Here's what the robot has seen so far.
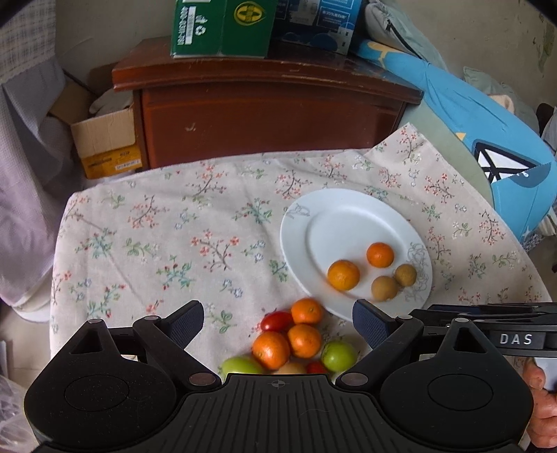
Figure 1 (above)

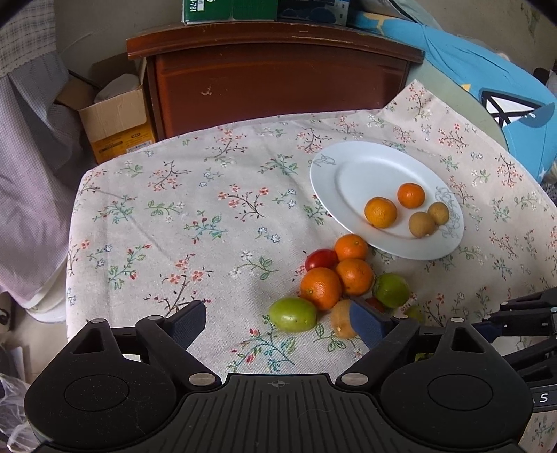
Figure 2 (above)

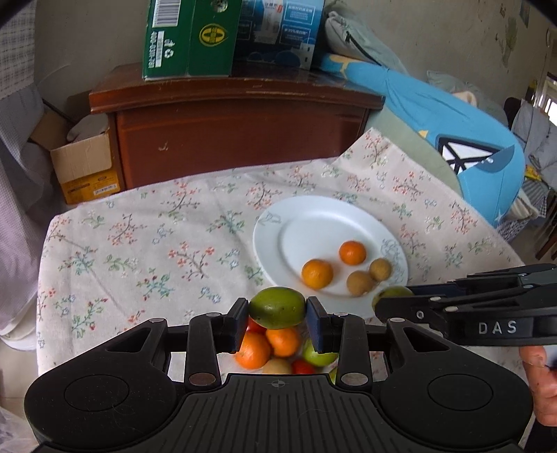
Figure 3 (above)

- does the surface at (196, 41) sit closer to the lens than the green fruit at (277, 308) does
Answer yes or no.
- No.
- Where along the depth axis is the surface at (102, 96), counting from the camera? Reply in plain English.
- Close to 22.0 centimetres.
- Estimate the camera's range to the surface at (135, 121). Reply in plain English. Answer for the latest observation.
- 27.6 centimetres.
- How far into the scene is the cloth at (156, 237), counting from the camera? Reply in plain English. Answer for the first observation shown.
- 27.9 centimetres from the camera.
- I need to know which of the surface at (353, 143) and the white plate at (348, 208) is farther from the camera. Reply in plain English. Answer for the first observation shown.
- I'd go with the surface at (353, 143).
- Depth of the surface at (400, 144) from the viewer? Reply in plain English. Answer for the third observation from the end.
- About 41.2 centimetres from the camera.
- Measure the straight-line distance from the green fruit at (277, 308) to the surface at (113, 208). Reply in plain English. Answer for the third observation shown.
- The distance is about 30.5 centimetres.
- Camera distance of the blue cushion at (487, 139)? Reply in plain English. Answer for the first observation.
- About 28.4 centimetres.
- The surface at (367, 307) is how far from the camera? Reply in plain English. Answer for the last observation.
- Around 26.5 centimetres.
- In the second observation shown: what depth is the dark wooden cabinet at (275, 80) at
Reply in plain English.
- Roughly 32.4 centimetres from the viewpoint.
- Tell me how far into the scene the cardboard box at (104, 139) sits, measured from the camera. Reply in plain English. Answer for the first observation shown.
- Around 36.2 centimetres.
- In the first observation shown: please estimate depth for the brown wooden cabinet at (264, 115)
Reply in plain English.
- The brown wooden cabinet at (264, 115) sits about 33.8 centimetres away.
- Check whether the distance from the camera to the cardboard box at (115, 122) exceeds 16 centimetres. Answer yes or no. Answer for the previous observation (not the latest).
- Yes.
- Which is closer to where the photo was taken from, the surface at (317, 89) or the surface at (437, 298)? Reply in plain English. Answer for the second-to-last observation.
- Pretty sure it's the surface at (437, 298).
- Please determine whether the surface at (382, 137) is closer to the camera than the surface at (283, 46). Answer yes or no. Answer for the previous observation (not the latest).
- No.
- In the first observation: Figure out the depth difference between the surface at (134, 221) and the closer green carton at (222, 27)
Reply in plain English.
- 7.5 centimetres behind.
